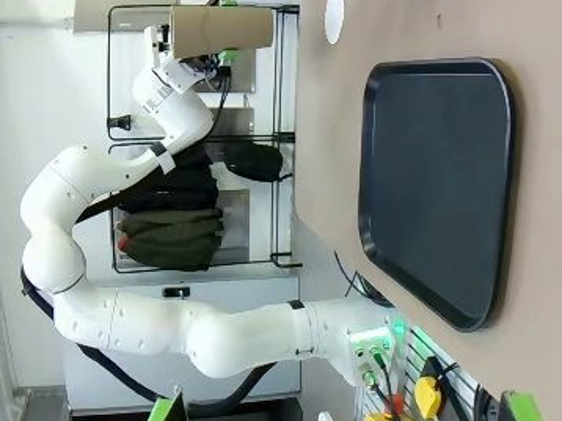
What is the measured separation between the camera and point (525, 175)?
17.63 inches

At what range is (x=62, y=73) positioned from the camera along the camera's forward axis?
4.064 metres

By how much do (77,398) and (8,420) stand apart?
65.0cm

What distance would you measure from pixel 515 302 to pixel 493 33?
9.65 inches

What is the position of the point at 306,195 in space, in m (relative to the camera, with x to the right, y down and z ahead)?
(0.050, -0.029, 1.116)

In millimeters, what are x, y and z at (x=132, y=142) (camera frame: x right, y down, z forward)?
(-1119, -521, 4186)

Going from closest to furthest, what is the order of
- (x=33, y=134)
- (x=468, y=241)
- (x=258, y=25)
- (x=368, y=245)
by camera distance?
1. (x=468, y=241)
2. (x=368, y=245)
3. (x=258, y=25)
4. (x=33, y=134)

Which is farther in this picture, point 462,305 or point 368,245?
point 368,245

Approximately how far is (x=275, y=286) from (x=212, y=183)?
38.07 inches

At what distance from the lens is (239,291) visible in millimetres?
4407

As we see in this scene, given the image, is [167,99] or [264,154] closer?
[167,99]

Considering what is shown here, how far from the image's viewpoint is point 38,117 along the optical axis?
4084 millimetres

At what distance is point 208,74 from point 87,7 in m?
3.526

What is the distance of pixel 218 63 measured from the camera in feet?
3.320

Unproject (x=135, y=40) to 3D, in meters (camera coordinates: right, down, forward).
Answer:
(-1.115, -1.303, 4.134)

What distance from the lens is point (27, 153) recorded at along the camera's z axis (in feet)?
13.516

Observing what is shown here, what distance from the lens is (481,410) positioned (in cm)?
74.8

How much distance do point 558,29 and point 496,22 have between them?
8.8 cm

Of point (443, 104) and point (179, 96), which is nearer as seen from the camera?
point (443, 104)

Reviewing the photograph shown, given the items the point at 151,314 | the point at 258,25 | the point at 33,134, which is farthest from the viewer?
the point at 33,134

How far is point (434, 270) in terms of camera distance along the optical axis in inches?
24.01

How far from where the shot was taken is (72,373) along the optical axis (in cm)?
443.0

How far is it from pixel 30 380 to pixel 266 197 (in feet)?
8.451
